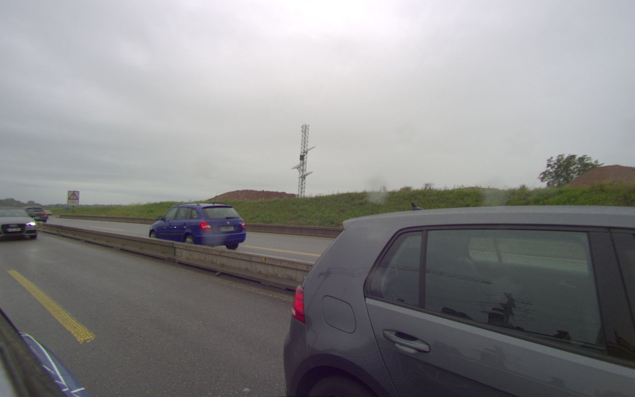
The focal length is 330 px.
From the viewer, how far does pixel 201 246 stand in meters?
9.12

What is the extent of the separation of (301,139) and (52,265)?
3719cm

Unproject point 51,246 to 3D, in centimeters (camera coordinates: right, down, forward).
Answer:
(-951, 174, 1199)

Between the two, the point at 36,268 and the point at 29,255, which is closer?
the point at 36,268

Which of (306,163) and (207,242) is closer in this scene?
(207,242)

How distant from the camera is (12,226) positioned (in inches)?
567

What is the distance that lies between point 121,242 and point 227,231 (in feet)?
17.0

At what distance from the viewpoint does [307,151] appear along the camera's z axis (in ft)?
144

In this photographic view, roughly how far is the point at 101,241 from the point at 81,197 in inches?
1624

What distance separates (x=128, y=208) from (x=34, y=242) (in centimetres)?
4328

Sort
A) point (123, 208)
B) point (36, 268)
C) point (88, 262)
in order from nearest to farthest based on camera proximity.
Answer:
point (36, 268) < point (88, 262) < point (123, 208)

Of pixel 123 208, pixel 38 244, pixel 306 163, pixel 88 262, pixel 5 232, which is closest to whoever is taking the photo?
pixel 88 262

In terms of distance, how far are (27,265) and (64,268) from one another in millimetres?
1340

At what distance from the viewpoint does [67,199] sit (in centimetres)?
4491

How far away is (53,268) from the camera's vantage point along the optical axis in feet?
24.9

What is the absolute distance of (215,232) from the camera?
8741 millimetres

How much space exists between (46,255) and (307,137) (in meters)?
36.0

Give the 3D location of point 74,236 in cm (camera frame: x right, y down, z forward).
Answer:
(-1074, 170, 1488)

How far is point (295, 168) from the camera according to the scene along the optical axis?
43807 millimetres

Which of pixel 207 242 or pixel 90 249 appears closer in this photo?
pixel 207 242

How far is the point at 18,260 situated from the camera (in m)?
8.90

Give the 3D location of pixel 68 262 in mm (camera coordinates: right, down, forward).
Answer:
(-6282, 1634, 8508)

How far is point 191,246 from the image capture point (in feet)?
25.8
